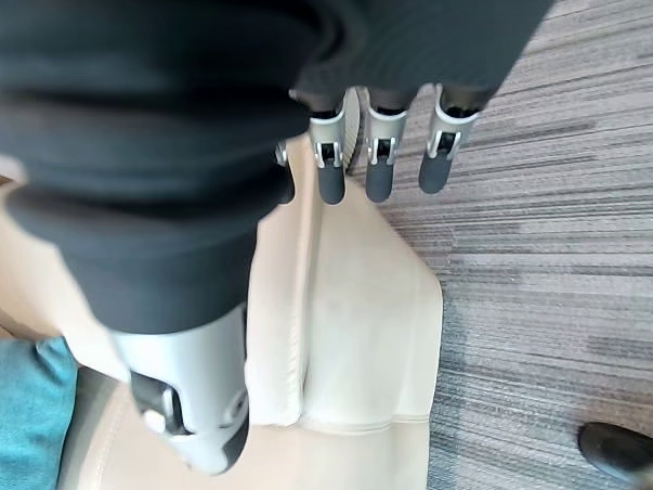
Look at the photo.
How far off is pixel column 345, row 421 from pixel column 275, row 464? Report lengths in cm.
roughly 8.0 cm
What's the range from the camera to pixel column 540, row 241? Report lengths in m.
roughly 0.623 m
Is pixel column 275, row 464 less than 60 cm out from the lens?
yes
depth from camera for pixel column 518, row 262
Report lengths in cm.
roughly 62.9 cm
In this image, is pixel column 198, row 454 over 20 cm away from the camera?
no
